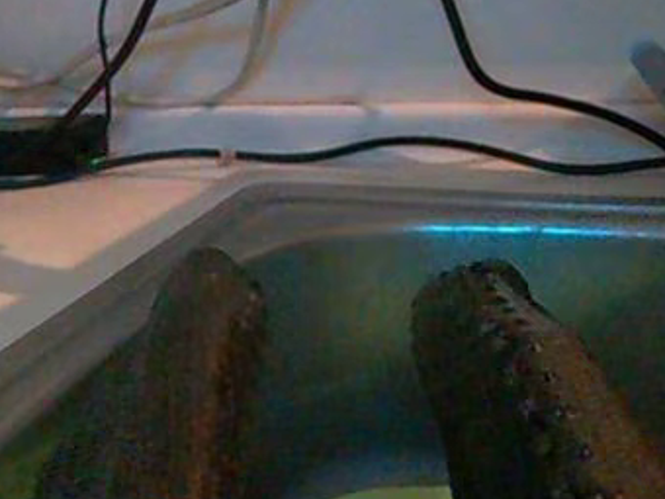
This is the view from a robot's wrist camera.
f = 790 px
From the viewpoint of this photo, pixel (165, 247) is 391 mm away.
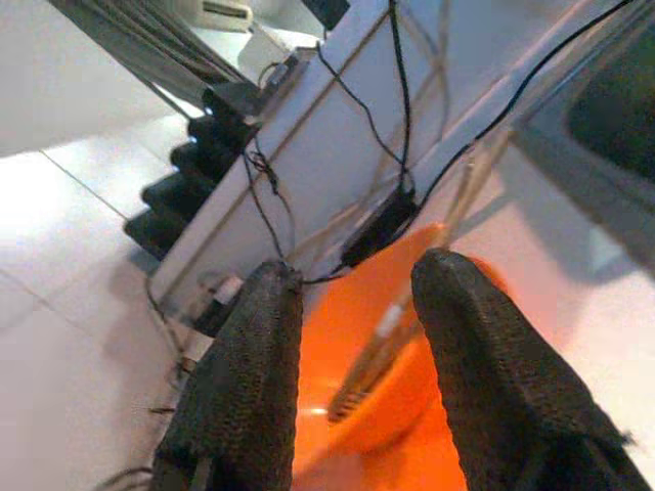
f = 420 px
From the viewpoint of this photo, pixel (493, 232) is 344 mm away.
